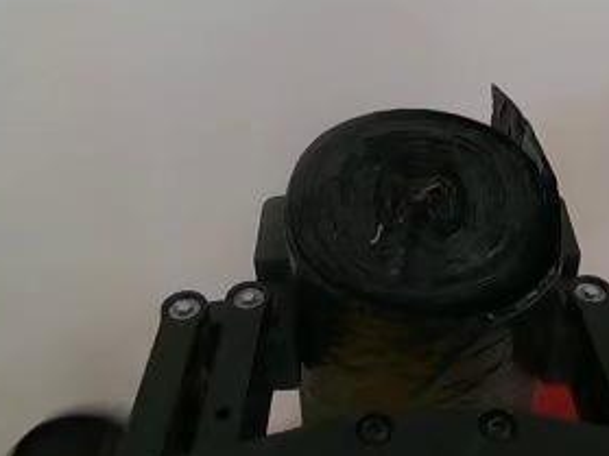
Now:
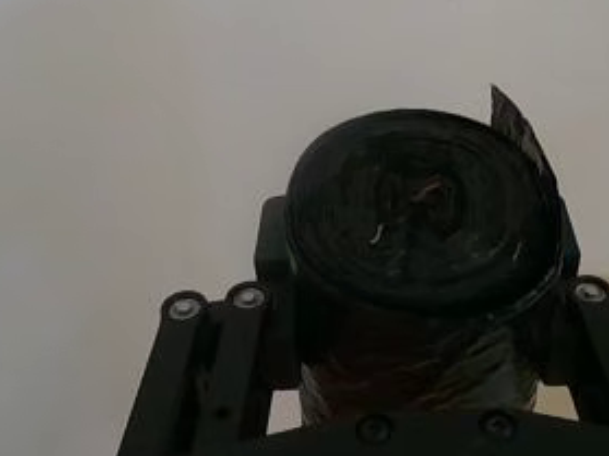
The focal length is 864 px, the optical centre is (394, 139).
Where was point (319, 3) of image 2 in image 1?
out of view
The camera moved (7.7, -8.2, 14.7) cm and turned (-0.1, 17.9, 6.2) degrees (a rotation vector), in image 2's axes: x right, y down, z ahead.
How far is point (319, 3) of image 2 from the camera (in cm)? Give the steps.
Match in image 1: out of view, so can't triangulate
Depth by eye ≈ 30.7 cm
